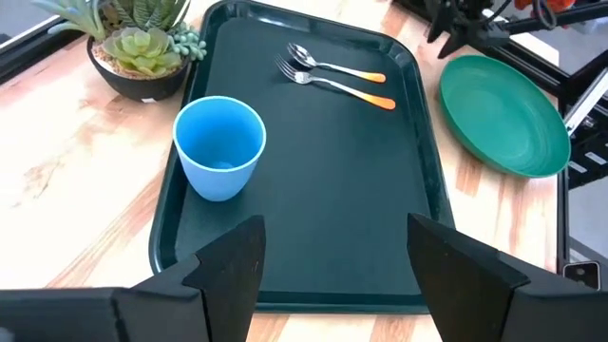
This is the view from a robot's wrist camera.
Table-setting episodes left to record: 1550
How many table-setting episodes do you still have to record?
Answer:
I still have 1550 table-setting episodes to record.
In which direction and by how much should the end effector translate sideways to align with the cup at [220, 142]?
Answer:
10.5 centimetres left.
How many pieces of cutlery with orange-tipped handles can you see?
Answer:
Two
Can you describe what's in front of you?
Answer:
A dark green tray holding a blue cup, a fork and a spoon sits on a light wooden table, with a potted succulent and a green plate nearby.
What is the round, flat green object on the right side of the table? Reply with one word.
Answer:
Plate
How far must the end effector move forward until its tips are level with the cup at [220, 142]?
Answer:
~23.1 centimetres.
